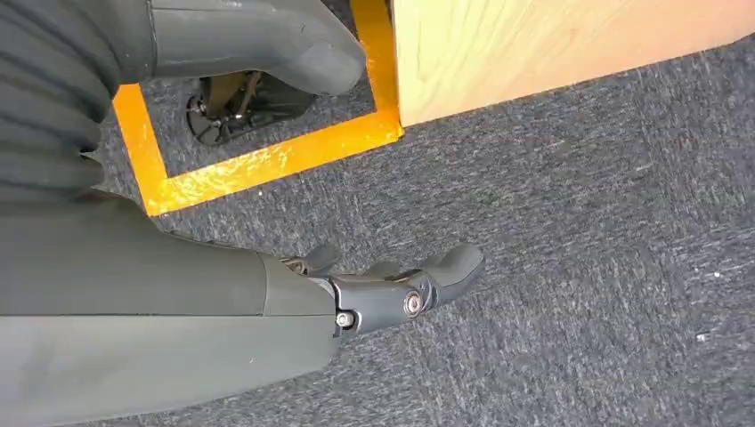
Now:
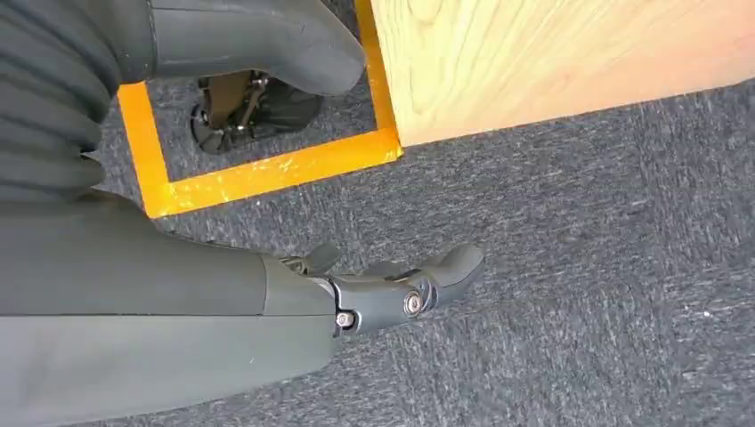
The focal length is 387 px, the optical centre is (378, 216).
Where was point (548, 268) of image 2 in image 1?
[557, 239]
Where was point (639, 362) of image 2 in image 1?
[653, 327]
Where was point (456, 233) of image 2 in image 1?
[462, 210]
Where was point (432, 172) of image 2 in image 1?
[434, 150]
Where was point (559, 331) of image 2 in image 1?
[572, 302]
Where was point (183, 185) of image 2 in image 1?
[183, 180]
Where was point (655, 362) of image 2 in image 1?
[669, 326]
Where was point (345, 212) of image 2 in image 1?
[348, 196]
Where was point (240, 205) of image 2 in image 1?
[242, 197]
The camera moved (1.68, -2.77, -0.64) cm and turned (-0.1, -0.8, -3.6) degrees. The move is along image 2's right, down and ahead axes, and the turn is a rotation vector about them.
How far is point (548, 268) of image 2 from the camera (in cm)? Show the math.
Match in image 1: (557, 239)
Lens distortion: small
Corrected for the turn = (557, 239) rotated by (0.1, 0.8, 3.6) degrees = (562, 250)
Shift in y = 250 - 268 = -18 px
Pixels from centre = 250 - 216 = 34 px
Depth = (focal length * move down - pixels from centre * move ahead) / shift = (387 * (-2.77) - 34 * (-0.64)) / (-18) = (-1071.99 - (-21.76)) / (-18) = -1050.23 / (-18) = 58.3 cm
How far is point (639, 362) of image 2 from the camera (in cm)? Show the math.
Match in image 1: (653, 327)
Lens distortion: small
Corrected for the turn = (653, 327) rotated by (0.1, 0.8, 3.6) degrees = (653, 345)
Shift in y = 345 - 362 = -17 px
Pixels from centre = 345 - 216 = 129 px
Depth = (focal length * move down - pixels from centre * move ahead) / shift = (387 * (-2.77) - 129 * (-0.64)) / (-17) = (-1071.99 - (-82.56)) / (-17) = -989.43 / (-17) = 58.2 cm
